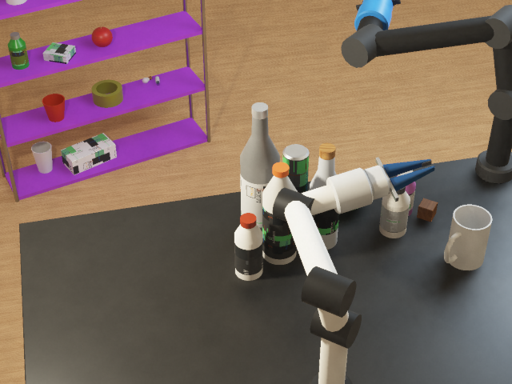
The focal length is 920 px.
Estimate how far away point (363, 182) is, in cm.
161.0
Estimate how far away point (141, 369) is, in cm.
159.1
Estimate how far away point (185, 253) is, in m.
1.813
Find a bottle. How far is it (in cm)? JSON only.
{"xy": [273, 226], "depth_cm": 172.6}
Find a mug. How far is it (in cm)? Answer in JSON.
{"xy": [468, 241], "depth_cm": 172.5}
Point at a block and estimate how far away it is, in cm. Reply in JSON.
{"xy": [427, 210], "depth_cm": 186.4}
